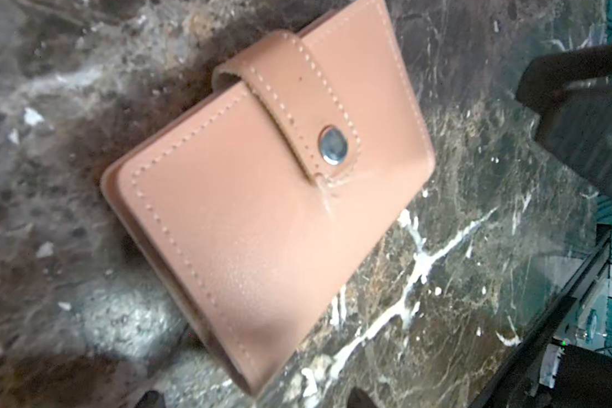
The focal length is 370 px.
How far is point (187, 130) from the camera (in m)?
0.085
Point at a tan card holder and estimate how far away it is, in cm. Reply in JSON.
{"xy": [256, 200], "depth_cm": 9.4}
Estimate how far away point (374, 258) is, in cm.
16.7
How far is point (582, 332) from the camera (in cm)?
36.8
